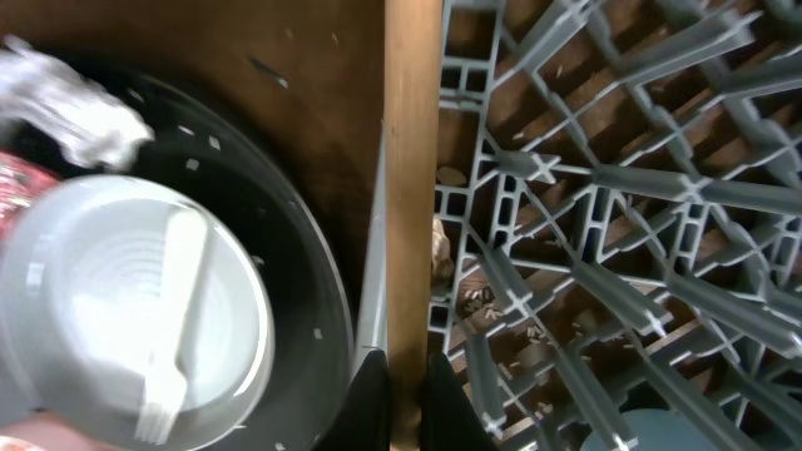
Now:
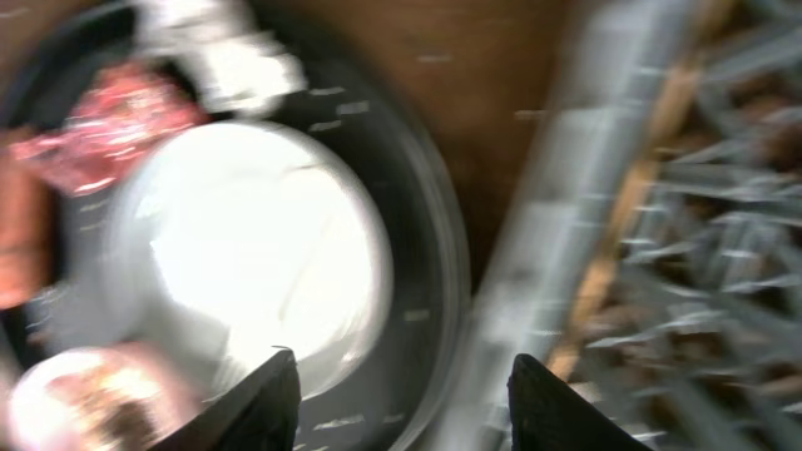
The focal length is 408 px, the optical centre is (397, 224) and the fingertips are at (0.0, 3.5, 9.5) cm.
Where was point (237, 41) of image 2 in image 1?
[83, 94]
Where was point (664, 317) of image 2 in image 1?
[549, 295]
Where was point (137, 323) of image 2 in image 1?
[43, 393]
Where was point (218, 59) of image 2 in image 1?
[69, 113]
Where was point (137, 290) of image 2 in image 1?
[30, 364]
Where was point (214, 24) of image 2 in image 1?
[55, 80]
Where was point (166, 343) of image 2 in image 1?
[80, 406]
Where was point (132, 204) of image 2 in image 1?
[4, 278]
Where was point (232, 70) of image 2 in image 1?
[86, 122]
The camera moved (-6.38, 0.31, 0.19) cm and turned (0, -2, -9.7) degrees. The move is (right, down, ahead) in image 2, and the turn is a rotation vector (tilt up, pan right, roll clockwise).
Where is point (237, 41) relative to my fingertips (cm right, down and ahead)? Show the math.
In image 1: (83, 94)
Lens distortion: small
Without the rotation = (83, 94) rotated by (0, 2, 9.7) degrees = (130, 49)
Shift in x = 130 − 237 = -107 px
Pixels from centre = 130 − 397 = -267 px
Depth = (focal length × move right − pixels from centre × move ahead) / shift = (408 × (-6.38) − (-267) × 0.19) / (-107) = (-2603.04 − (-50.73)) / (-107) = -2552.31 / (-107) = 23.9 cm
Right of the camera = (x − centre x) × depth / focal length = (237 − 397) × 23.9 / 408 = -9.4 cm
Down from the camera = (y − centre y) × depth / focal length = (41 − 224) × 23.9 / 408 = -10.7 cm
Offset = (right, down, depth) − fingertips = (-9.4, -10.7, 23.9) − (0.0, 3.5, 9.5) = (-9.4, -14.2, 14.4) cm
Is that point where the fingertips would close? no
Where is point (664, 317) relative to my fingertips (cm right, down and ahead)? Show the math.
In image 1: (549, 295)
Lens distortion: small
Without the rotation = (549, 295) rotated by (0, 2, 9.7) degrees = (551, 322)
Shift in x = 551 − 664 = -113 px
Pixels from centre = 551 − 397 = 154 px
Depth = (focal length × move right − pixels from centre × move ahead) / shift = (408 × (-6.38) − 154 × 0.19) / (-113) = (-2603.04 − 29.26) / (-113) = -2632.3 / (-113) = 23.3 cm
Right of the camera ≈ 15.5 cm
Down from the camera ≈ 5.4 cm
Offset = (right, down, depth) − fingertips = (15.5, 5.4, 23.3) − (0.0, 3.5, 9.5) = (15.5, 1.9, 13.8) cm
Is that point where the fingertips would close? no
